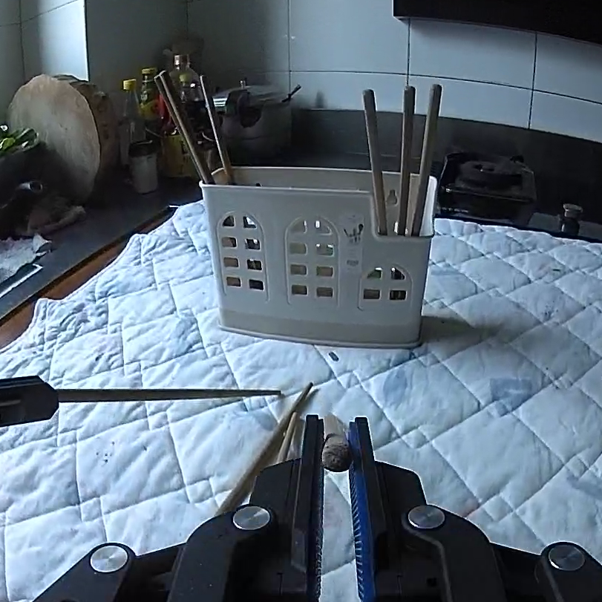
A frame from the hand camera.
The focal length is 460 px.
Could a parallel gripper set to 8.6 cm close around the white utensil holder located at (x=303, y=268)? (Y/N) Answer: N
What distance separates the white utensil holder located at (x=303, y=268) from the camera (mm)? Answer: 375 mm
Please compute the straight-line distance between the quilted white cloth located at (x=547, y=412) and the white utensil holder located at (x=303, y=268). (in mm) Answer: 230 mm
